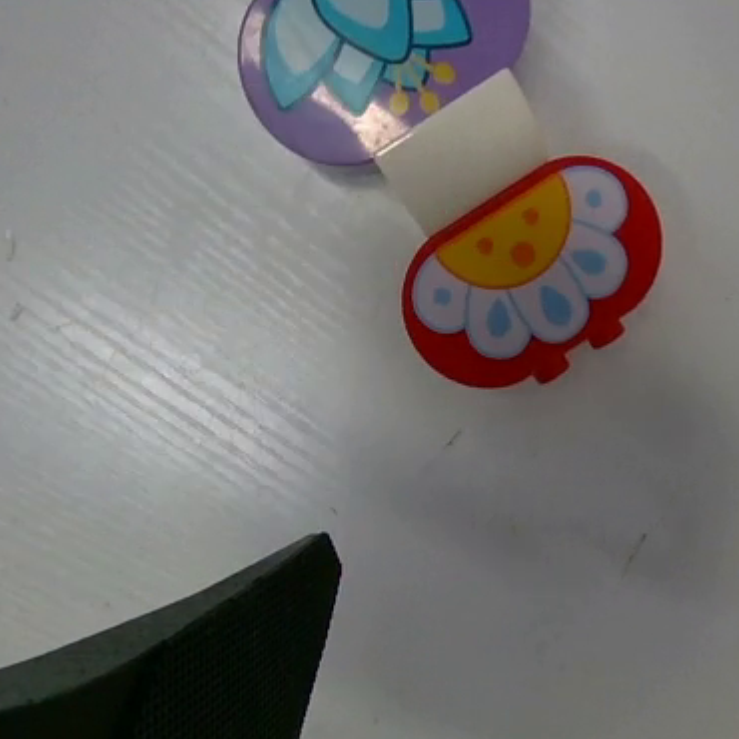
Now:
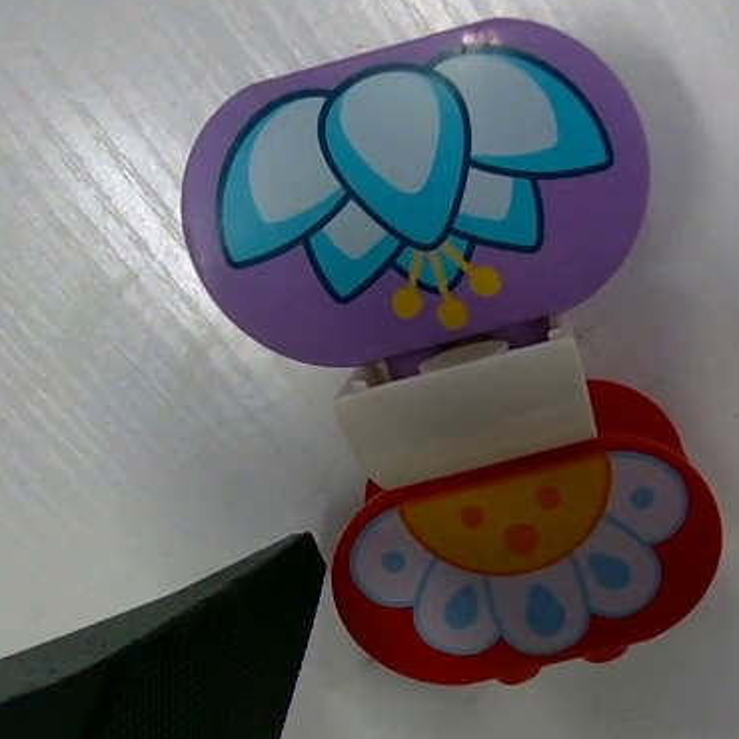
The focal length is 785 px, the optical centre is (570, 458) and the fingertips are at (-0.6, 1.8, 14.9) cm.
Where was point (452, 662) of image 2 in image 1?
[504, 365]
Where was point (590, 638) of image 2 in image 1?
[593, 317]
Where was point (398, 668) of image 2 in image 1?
[468, 381]
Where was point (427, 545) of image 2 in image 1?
[461, 276]
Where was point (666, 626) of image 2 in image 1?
[642, 294]
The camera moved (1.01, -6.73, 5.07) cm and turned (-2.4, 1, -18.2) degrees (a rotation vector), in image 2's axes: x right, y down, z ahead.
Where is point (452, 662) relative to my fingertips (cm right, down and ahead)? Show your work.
In image 1: (504, 365)
Lens distortion: small
With the camera's turn undone = (504, 365) rotated by (2.4, -1, 18.2) degrees = (528, 314)
Parallax in y = 314 - 662 = -348 px
Pixels from centre = 314 - 458 = -144 px
Depth = (focal length · move down - pixels from centre · move ahead) / parallax = (785 · (-6.73) - (-144) · 5.07) / (-348) = (-5283.05 - (-730.08)) / (-348) = -4552.97 / (-348) = 13.1 cm
Right of the camera = (x - centre x) · depth / focal length = (452 - 570) · 13.1 / 785 = -2.0 cm
Down from the camera = (y - centre y) · depth / focal length = (662 - 458) · 13.1 / 785 = 3.4 cm
From the fingertips = (right, down, depth) - fingertips = (-2.0, 3.4, 13.1) - (-0.6, 1.8, 14.9) = (-1.4, 1.6, -1.8) cm
Would closing now pinch that exact spot? yes
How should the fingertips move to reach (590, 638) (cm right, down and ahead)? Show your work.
In image 1: (593, 317)
Lens distortion: small
With the camera's turn undone = (593, 317) rotated by (2.4, -1, 18.2) degrees = (628, 296)
Parallax in y = 296 - 638 = -342 px
Pixels from centre = 296 - 458 = -162 px
Depth = (focal length · move down - pixels from centre · move ahead) / parallax = (785 · (-6.73) - (-162) · 5.07) / (-342) = (-5283.05 - (-821.34)) / (-342) = -4461.71 / (-342) = 13.0 cm
Right of the camera = (x - centre x) · depth / focal length = (590 - 570) · 13.0 / 785 = 0.3 cm
Down from the camera = (y - centre y) · depth / focal length = (638 - 458) · 13.0 / 785 = 3.0 cm
From the fingertips = (right, down, depth) - fingertips = (0.3, 3.0, 13.0) - (-0.6, 1.8, 14.9) = (0.9, 1.2, -1.9) cm
Would closing now pinch that exact spot? yes
